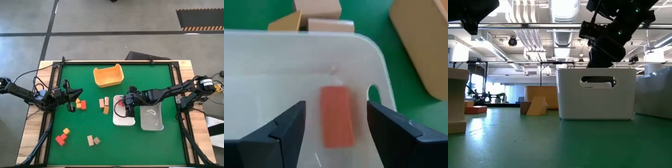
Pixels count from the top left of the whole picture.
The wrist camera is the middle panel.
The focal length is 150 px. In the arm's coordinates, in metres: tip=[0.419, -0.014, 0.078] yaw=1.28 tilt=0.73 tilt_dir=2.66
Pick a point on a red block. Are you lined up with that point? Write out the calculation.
Red block: at (336, 116)
Where the gripper would land if lowered straight down: (328, 117)
Error right in the image ≈ 0.008 m
Error up in the image ≈ 0.000 m
Image right, in the arm's axes = (cos(yaw), sin(yaw)) = (cos(1.28), sin(1.28)) = (0.287, 0.958)
Image up, in the arm's axes = (-sin(yaw), cos(yaw)) = (-0.958, 0.287)
Move = error right · image right + error up · image up = 0.008 · (0.287, 0.958) + 0.000 · (-0.958, 0.287) = (0.002, 0.008) m
Target = tip + move = (0.419, -0.014) + (0.002, 0.008) = (0.421, -0.006) m
Length of the move = √(0.002² + 0.008²) = 0.008 m
Lined up (within 0.02 m)? 0.008 < 0.02, so yes
